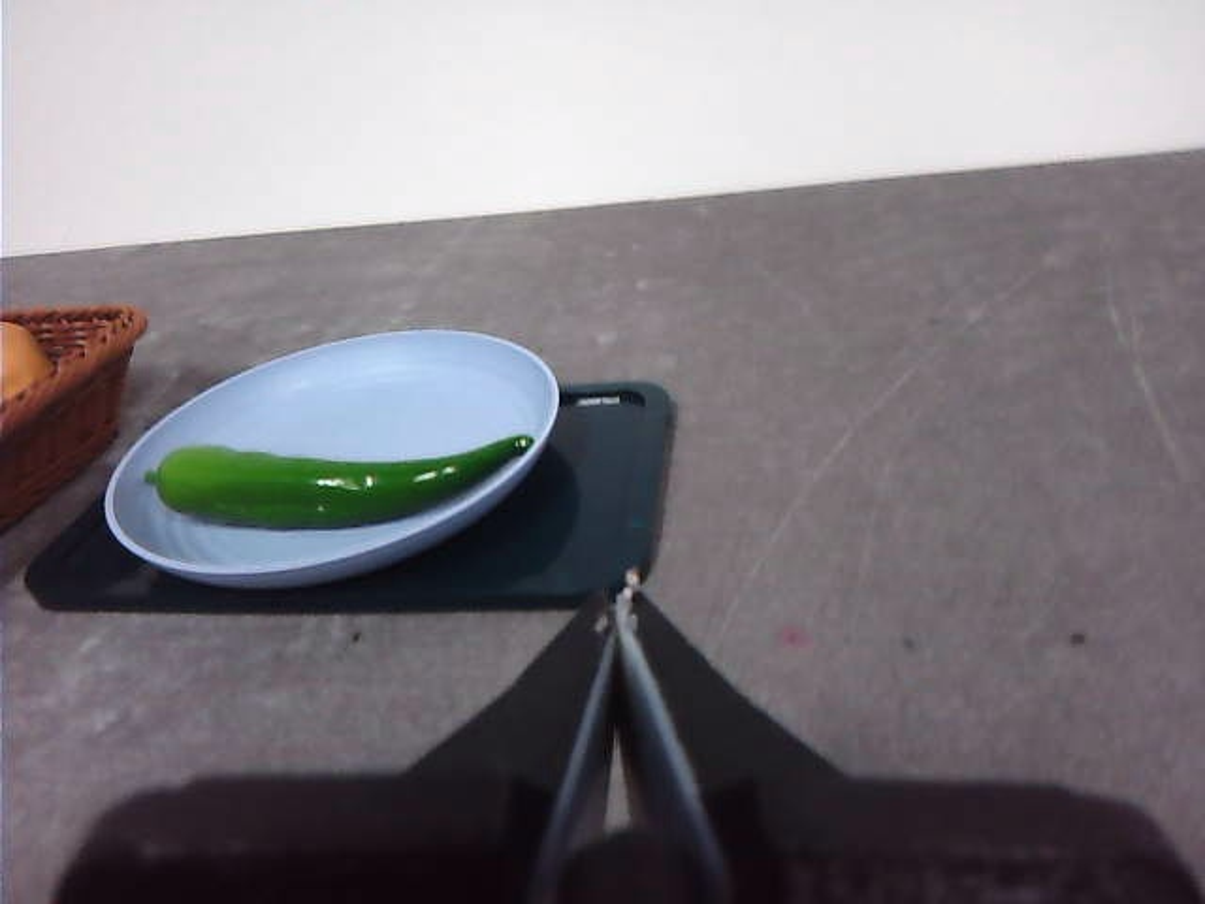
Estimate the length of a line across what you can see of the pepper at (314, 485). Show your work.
True size ~ 13.7 cm
Opposite edges: (157, 491), (483, 479)
Size in the image = sqrt((483 - 157)**2 + (491 - 479)**2) = 326 px
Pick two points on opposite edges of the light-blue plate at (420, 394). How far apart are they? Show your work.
True size ~ 18.8 cm
Opposite edges: (114, 534), (557, 387)
Size in the image = sqrt((557 - 114)**2 + (534 - 387)**2) = 467 px
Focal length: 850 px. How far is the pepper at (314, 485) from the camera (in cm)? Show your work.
Depth = focal length * true size / size in the image = 850 * 13.7 / 326 = 35.7 cm
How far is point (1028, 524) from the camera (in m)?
0.320
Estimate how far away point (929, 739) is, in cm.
24.8
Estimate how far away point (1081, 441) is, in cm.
35.9
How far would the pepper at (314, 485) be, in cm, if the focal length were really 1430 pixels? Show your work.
Depth = focal length * true size / size in the image = 1430 * 13.7 / 326 = 60.1 cm
